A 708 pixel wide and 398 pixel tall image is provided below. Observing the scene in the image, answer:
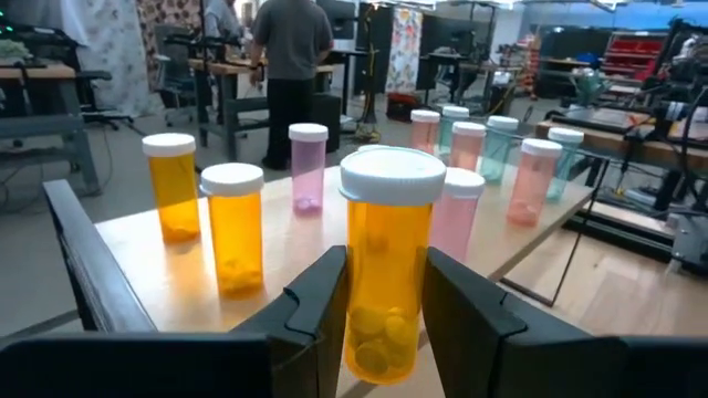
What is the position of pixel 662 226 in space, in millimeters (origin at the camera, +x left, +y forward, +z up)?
(-520, 602, -41)

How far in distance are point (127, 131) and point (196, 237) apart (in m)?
4.311

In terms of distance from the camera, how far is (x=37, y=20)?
9.664ft

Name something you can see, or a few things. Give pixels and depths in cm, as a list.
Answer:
- white cap [394,180]: 8.2 cm

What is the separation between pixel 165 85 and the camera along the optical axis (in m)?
3.610

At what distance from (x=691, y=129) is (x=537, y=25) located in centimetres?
436.5

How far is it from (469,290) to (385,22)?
17.874 feet

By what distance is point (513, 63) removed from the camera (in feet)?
16.491

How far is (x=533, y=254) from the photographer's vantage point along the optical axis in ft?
1.679

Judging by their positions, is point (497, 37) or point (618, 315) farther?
point (497, 37)

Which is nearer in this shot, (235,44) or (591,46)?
(235,44)

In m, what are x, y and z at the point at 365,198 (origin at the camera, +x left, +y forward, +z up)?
(-0.002, 0.086, 0.001)

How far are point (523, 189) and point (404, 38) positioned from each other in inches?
219.50

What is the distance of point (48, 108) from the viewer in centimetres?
222.0

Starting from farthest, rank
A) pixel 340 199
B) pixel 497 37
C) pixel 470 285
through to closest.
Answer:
pixel 497 37 > pixel 340 199 > pixel 470 285

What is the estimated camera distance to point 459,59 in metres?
5.388

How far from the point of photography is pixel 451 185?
0.529 ft

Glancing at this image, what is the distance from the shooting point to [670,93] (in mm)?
1278
